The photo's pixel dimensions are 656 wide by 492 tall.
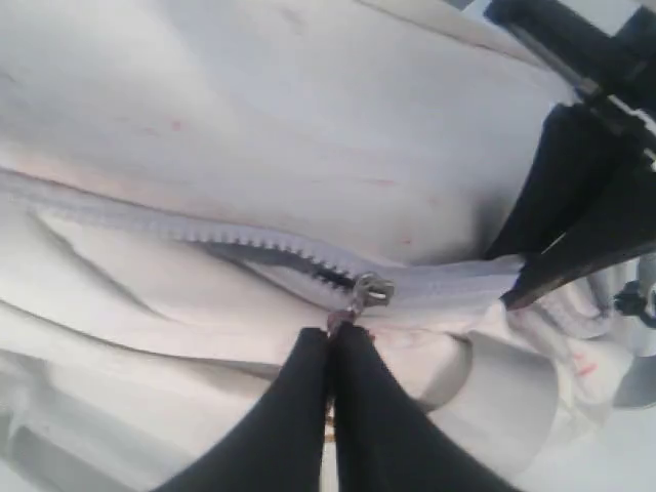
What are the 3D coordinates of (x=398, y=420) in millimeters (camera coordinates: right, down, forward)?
(11, 30, 78)

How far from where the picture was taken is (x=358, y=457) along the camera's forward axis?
72mm

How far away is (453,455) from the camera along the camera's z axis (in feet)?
0.228

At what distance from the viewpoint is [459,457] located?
2.71 inches

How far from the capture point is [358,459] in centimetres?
7.1

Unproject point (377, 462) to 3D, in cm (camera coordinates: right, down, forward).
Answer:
(0.7, 3.1, 6.7)

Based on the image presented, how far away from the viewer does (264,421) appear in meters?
0.076

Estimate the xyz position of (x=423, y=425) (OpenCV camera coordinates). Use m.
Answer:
(0.015, 0.031, 0.077)

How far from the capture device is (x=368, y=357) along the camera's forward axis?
99 millimetres

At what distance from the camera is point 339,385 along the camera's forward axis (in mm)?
98

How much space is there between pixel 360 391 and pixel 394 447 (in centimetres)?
1.7

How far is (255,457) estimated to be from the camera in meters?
0.067

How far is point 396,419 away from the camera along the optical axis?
78 mm
